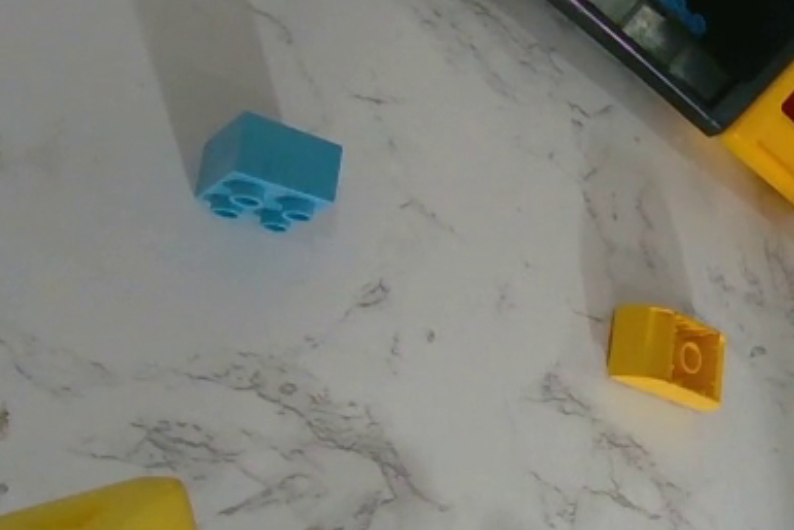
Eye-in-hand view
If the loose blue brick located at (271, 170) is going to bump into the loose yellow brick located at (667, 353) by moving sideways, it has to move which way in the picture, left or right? Right.
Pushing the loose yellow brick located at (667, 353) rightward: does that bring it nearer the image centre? No.
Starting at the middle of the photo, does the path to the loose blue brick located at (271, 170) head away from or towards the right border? Away from.
